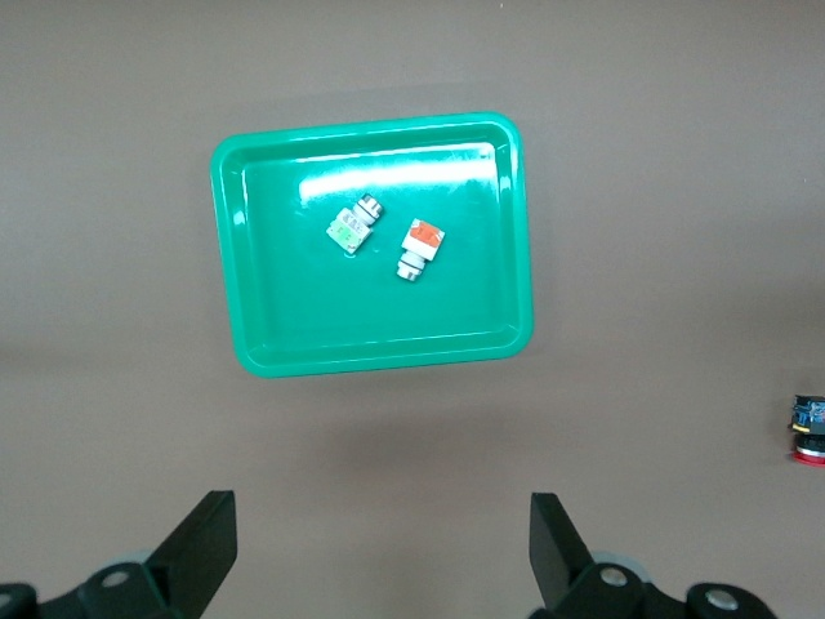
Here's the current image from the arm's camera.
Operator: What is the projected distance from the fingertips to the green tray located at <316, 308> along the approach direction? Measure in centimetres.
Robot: It's 41.5 cm.
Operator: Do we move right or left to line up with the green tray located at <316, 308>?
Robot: Left.
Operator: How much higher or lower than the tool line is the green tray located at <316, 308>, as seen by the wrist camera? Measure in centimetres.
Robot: Shift 3.3 cm up to line up.
